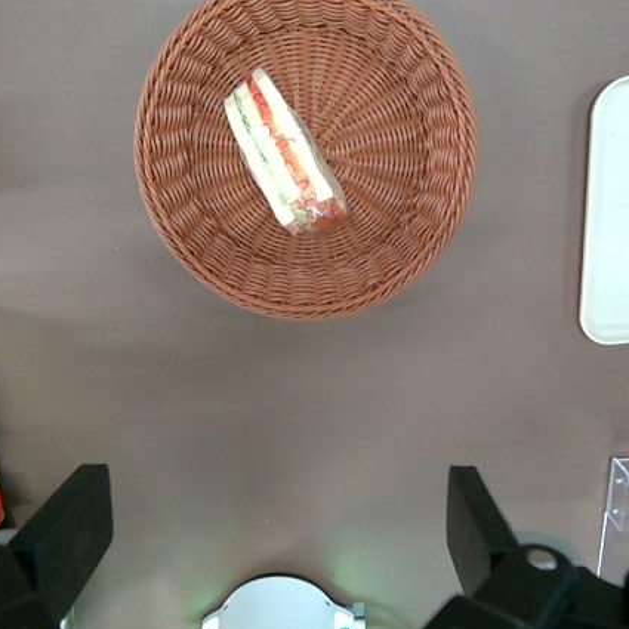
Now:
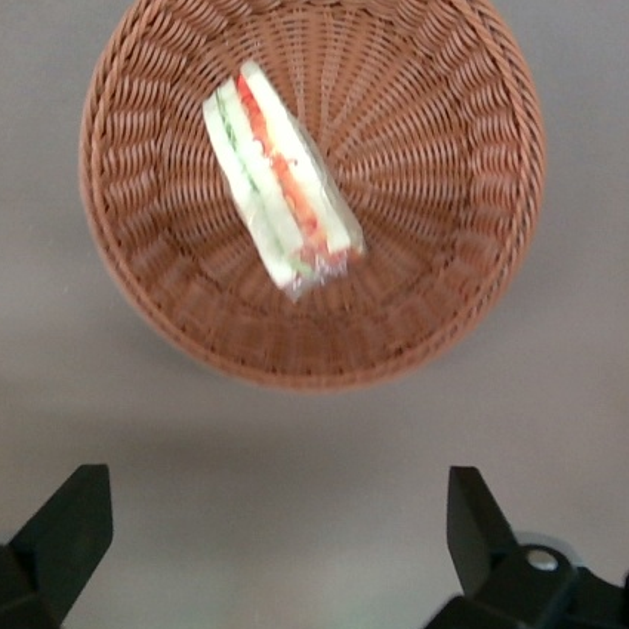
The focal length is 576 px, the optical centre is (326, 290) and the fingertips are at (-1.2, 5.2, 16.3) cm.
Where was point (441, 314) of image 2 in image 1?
[406, 257]
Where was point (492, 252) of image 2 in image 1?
[442, 209]
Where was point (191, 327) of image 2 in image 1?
[216, 270]
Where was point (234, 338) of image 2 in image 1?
[249, 278]
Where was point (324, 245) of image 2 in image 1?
[314, 196]
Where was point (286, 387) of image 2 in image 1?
[288, 315]
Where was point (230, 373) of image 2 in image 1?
[245, 305]
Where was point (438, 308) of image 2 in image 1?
[403, 253]
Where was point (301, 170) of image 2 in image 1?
[297, 146]
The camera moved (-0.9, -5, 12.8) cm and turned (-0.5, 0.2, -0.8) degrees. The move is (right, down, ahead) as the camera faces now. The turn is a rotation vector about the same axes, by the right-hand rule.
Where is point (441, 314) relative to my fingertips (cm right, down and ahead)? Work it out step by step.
Match in image 1: (406, 257)
Lens distortion: small
Without the rotation = (406, 257) rotated by (0.5, -0.2, 0.8) degrees = (404, 253)
Parallax in y = 253 - 314 = -61 px
Pixels from centre = 253 - 290 = -37 px
Depth = (focal length * move down - pixels from centre * move ahead) / parallax = (576 * (-5) - (-37) * 12.8) / (-61) = (-2880 - (-473.6)) / (-61) = -2406.4 / (-61) = 39.4 cm
Right of the camera = (x - centre x) * depth / focal length = (441 - 326) * 39.4 / 576 = 7.9 cm
Down from the camera = (y - centre y) * depth / focal length = (314 - 290) * 39.4 / 576 = 1.6 cm
Offset = (right, down, depth) - fingertips = (7.9, 1.6, 39.4) - (-1.2, 5.2, 16.3) = (9.1, -3.6, 23.1) cm
Is that point where the fingertips would close? no
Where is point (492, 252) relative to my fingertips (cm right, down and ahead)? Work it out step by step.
Match in image 1: (442, 209)
Lens distortion: small
Without the rotation = (442, 209) rotated by (0.5, -0.2, 0.8) degrees = (441, 206)
Parallax in x = 441 - 492 = -51 px
Pixels from centre = 441 - 326 = 115 px
Depth = (focal length * move right - pixels from centre * move ahead) / parallax = (576 * (-0.9) - 115 * 12.8) / (-51) = (-518.4 - 1472) / (-51) = -1990.4 / (-51) = 39.0 cm
Right of the camera = (x - centre x) * depth / focal length = (492 - 326) * 39.0 / 576 = 11.2 cm
Down from the camera = (y - centre y) * depth / focal length = (252 - 290) * 39.0 / 576 = -2.6 cm
Offset = (right, down, depth) - fingertips = (11.2, -2.6, 39.0) - (-1.2, 5.2, 16.3) = (12.4, -7.8, 22.7) cm
Is that point where the fingertips would close? no
